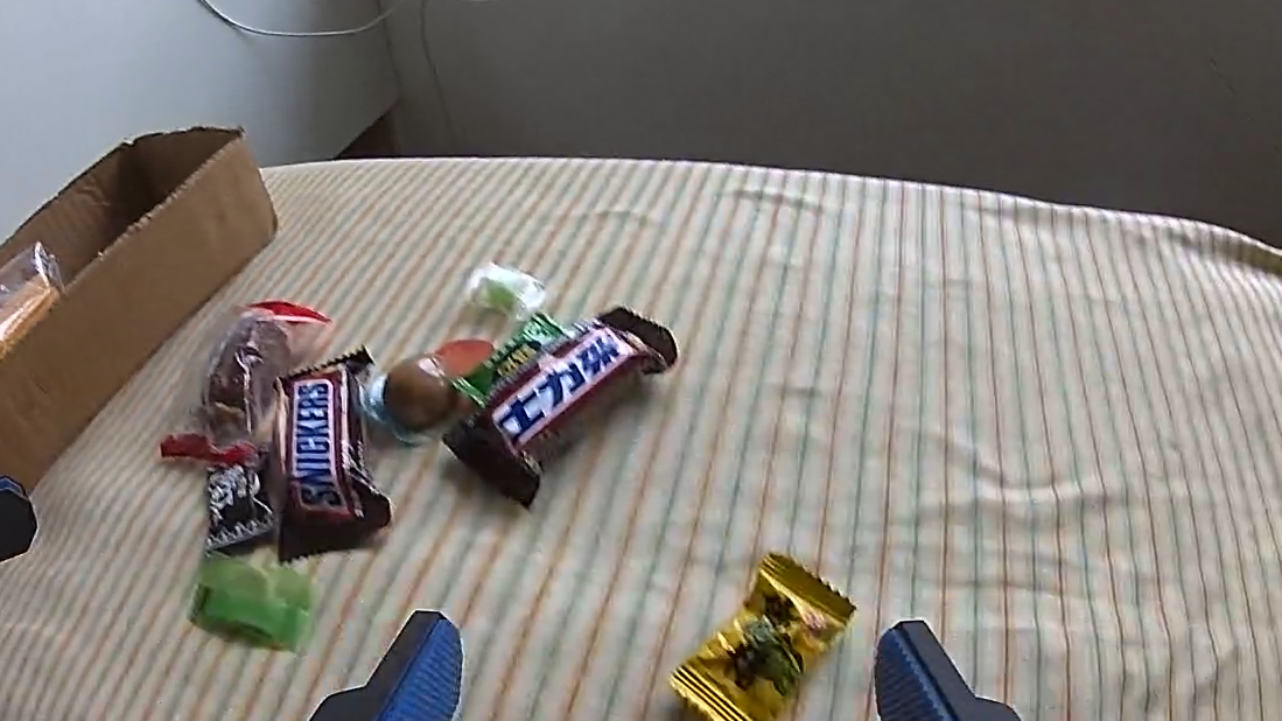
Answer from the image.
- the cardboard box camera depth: 0.259 meters
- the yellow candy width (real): 0.024 meters
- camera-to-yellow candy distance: 0.171 meters
